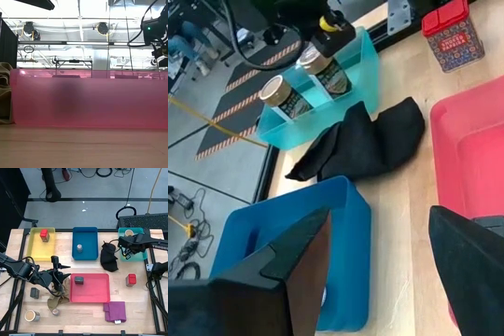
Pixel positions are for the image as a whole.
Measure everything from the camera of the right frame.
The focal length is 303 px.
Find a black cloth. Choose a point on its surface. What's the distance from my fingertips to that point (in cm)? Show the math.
Where the fingertips would meet: pixel (380, 223), depth ≈ 11.0 cm
Black cloth: pixel (363, 140), depth ≈ 43.3 cm
Forward = object depth − fingertip depth = 43.3 − 11.0 = 32.3 cm
Right of the fingertips ≈ 0.6 cm
Down from the fingertips ≈ -6.2 cm
Straight-line distance = √(forward² + right² + down²) = √(32.3² + 0.6² + (-6.2)²) = 32.9 cm
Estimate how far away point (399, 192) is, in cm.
41.3
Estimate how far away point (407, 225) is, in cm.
38.0
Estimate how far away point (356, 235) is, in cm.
36.8
